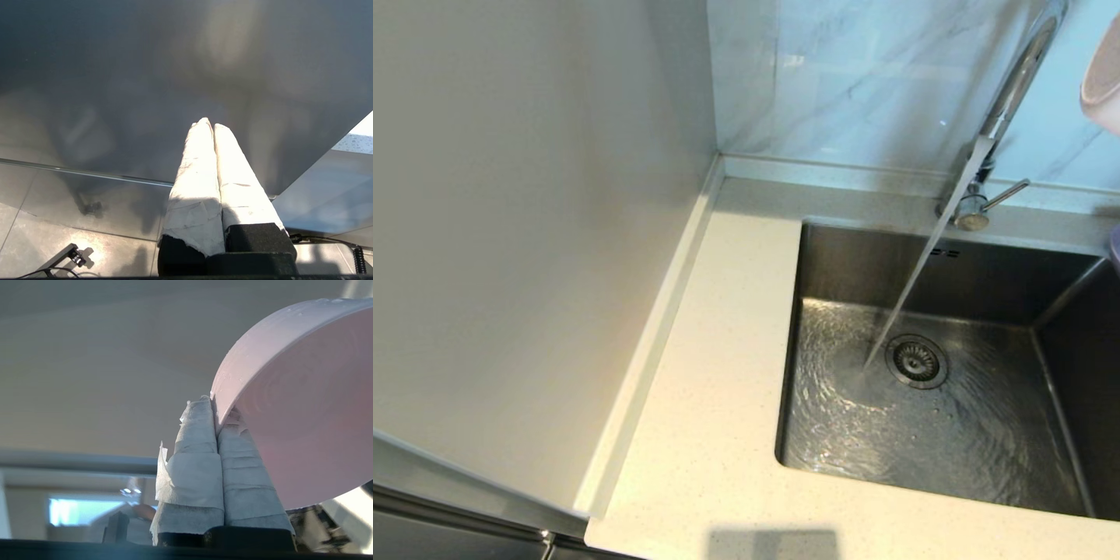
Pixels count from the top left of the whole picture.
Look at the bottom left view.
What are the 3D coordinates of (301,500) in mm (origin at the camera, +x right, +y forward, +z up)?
(85, 184, -60)

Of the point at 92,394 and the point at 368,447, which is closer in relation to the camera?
the point at 368,447

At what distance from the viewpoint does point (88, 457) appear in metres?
0.570

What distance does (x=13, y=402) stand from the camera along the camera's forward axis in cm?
49.8

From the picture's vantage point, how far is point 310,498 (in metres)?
0.184

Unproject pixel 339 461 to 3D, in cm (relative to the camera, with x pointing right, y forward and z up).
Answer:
(11.5, 18.5, -3.1)

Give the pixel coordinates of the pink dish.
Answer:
(327, 397)

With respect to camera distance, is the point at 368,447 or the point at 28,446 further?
the point at 28,446

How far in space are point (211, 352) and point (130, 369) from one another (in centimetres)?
16.9

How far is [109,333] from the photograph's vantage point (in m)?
0.469

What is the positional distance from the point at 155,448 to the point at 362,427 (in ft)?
1.518

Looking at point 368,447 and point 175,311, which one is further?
point 175,311

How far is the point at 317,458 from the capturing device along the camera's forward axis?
0.628 feet

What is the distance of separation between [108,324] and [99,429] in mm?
220

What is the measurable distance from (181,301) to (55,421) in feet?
1.159

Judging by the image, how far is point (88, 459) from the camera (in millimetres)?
573

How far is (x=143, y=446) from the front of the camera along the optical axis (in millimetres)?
582

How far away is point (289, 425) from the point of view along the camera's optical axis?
0.192m
